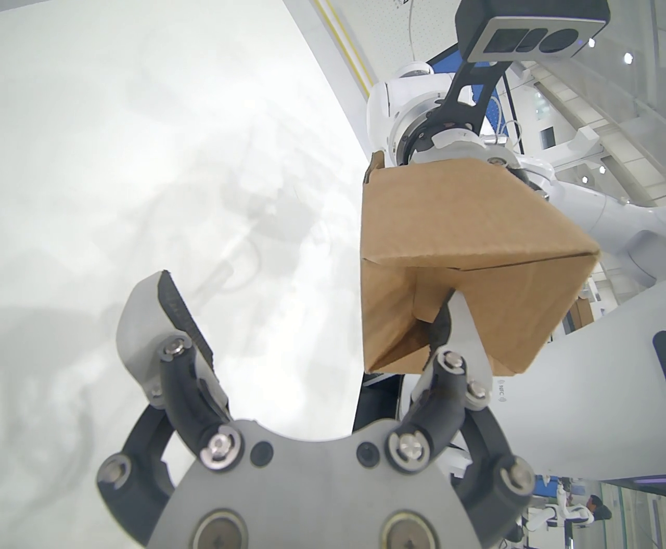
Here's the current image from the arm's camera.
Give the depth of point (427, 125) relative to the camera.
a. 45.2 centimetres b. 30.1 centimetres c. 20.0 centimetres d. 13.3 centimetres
c

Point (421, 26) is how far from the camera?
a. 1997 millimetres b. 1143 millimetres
a

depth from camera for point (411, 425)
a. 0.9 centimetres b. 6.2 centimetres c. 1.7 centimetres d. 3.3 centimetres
b

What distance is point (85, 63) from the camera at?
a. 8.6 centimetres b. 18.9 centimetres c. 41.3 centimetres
b

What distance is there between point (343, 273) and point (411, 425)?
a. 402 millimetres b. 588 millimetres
a

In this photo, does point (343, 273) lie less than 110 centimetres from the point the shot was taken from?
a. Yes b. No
a

